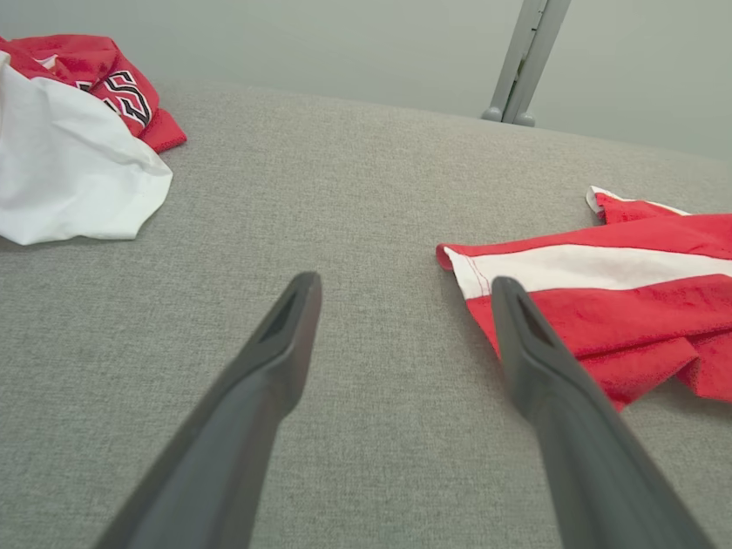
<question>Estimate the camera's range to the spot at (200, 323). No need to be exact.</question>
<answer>9 inches</answer>
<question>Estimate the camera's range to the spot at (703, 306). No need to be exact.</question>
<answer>9 inches</answer>
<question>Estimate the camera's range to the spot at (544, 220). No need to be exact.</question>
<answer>12 inches</answer>
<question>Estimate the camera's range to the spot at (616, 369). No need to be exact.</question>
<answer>8 inches</answer>
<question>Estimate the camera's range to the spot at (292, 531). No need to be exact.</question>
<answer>7 inches</answer>
